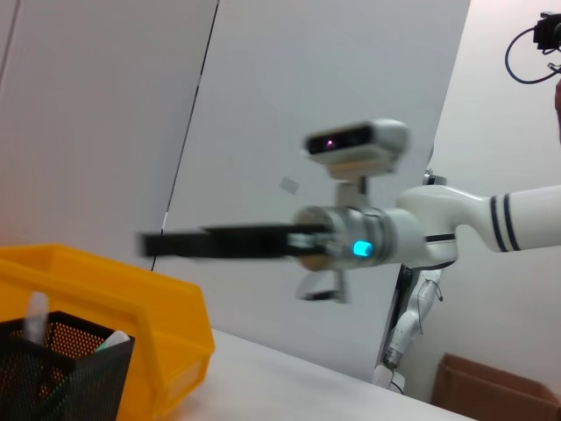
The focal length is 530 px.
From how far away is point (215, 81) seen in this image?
90.0cm

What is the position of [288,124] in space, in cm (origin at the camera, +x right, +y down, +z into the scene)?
(2.3, -14.3, 86.6)

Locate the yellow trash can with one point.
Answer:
(132,295)

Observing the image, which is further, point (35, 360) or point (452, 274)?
point (452, 274)

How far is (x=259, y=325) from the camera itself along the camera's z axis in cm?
87.1

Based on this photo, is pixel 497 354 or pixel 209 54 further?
pixel 497 354

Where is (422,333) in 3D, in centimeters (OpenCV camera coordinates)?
(71.7, 58.5, 259.9)

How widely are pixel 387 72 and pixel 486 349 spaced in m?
2.081

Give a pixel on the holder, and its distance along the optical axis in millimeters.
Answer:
(62, 372), 335 millimeters

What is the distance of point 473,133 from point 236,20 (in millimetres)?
1914

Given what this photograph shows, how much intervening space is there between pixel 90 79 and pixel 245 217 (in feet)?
1.091

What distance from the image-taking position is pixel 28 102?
0.570 meters

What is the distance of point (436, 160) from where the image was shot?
8.417 ft

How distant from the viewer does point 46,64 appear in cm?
58.3

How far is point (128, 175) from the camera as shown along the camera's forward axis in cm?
78.1

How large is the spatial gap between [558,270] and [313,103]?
2.079 m

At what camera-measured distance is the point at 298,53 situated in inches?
34.06

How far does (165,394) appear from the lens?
455 mm

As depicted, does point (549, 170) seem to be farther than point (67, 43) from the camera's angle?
Yes
